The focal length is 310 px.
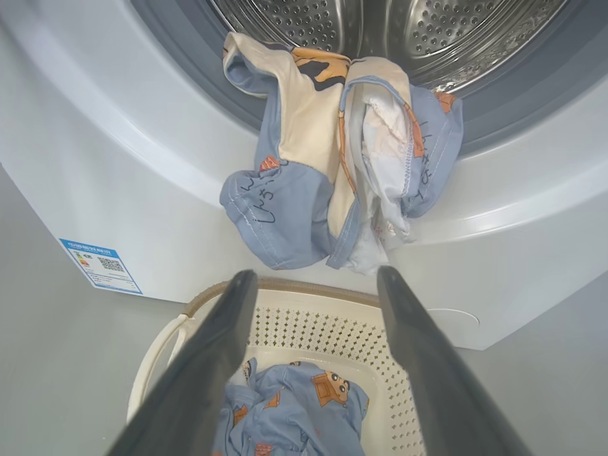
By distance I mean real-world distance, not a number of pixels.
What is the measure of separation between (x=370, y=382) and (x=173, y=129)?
0.384m

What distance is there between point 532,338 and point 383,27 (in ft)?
1.767

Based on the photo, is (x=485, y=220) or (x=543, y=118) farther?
(x=485, y=220)

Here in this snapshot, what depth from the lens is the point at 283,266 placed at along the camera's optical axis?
235mm

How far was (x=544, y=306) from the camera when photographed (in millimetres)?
340

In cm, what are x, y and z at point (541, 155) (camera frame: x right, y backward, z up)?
(17.7, -21.5, 5.4)

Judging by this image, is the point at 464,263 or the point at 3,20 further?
the point at 464,263

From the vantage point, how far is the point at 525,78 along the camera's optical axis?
189mm

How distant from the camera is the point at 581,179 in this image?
0.214 m

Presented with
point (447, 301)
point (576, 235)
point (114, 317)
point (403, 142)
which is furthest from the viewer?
point (114, 317)

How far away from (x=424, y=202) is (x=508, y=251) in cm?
13.7

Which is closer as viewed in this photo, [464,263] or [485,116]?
[485,116]

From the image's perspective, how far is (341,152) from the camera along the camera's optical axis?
0.663 ft

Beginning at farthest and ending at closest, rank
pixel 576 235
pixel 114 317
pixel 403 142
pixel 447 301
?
pixel 114 317 > pixel 447 301 > pixel 576 235 > pixel 403 142

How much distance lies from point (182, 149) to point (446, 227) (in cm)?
23.6

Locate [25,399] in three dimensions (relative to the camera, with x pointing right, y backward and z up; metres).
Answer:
(-0.338, -0.380, -0.208)

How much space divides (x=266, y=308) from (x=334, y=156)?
231mm

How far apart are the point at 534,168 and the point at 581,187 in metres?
0.037

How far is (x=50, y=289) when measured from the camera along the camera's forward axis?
457mm

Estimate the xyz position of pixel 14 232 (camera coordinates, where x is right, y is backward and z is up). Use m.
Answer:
(-0.436, -0.476, -0.007)

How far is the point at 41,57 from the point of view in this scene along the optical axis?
0.199m

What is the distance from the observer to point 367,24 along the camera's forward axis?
44.2 cm

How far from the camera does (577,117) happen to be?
0.191m
